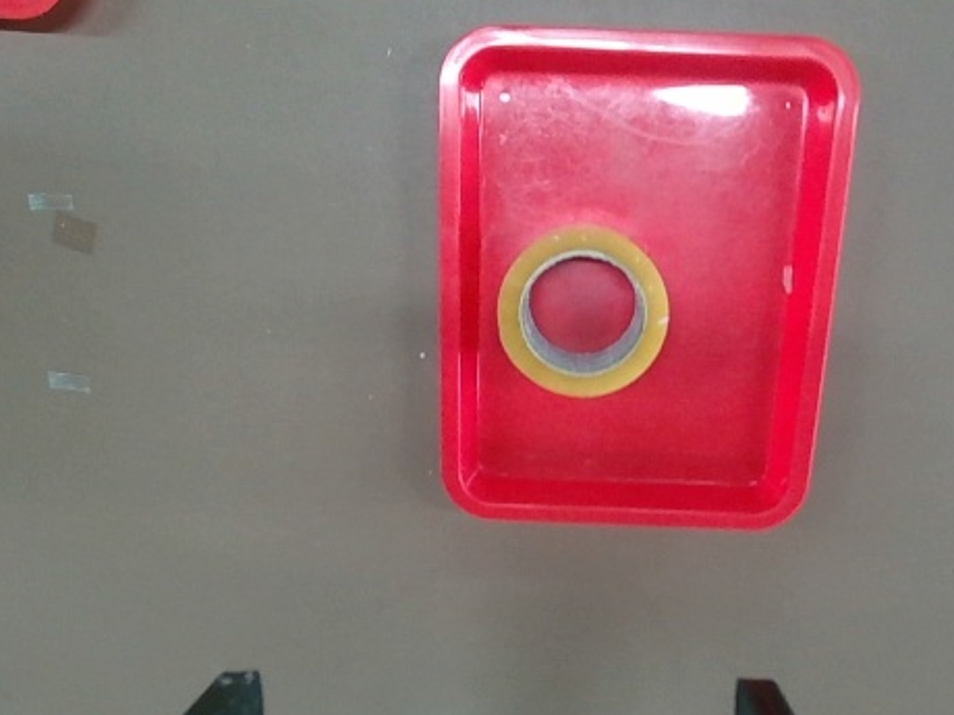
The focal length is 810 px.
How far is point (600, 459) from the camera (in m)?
0.604
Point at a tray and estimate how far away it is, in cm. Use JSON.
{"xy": [475, 278], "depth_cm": 55.9}
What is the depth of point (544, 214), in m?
0.552
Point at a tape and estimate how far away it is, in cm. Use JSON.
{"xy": [585, 311], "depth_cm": 57.2}
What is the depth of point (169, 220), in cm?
55.7
